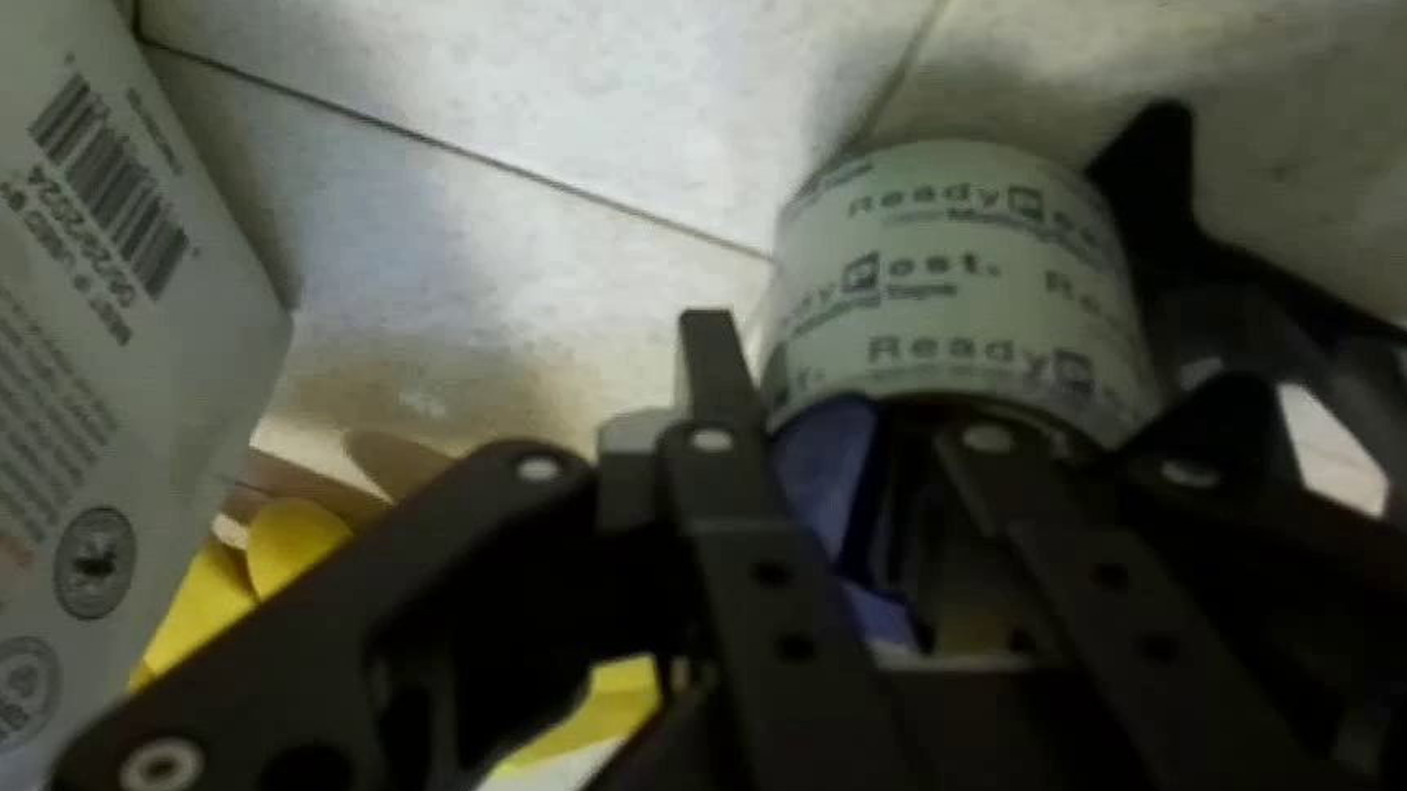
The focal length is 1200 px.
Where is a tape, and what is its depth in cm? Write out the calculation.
Position in the image: (953, 268)
Opposite edges: (771, 277), (1135, 298)
Apparent size = sqrt((1135 - 771)^2 + (298 - 277)^2) = 365 px
Real size: about 4.7 cm
Depth = focal length * real size / apparent size = 1200 * 4.7 / 365 = 15.5 cm
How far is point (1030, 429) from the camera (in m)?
0.132
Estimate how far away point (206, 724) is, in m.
0.087
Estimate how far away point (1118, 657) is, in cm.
8.8
